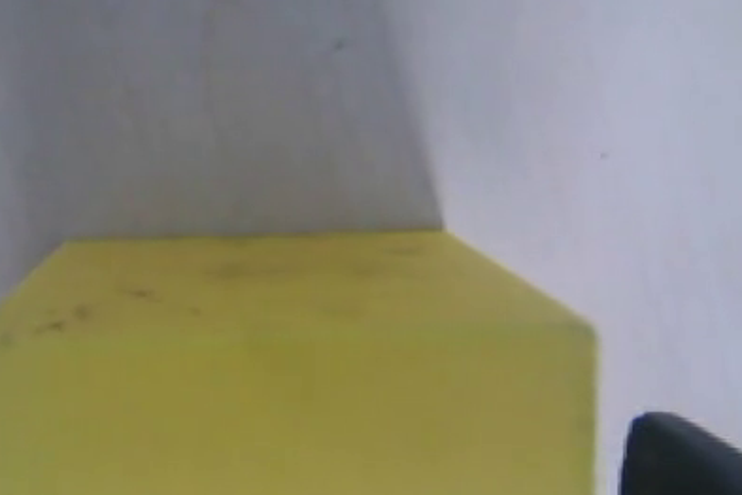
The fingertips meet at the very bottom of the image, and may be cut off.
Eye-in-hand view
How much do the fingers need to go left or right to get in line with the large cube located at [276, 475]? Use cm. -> 0.1 to the left
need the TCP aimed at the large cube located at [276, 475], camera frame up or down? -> up
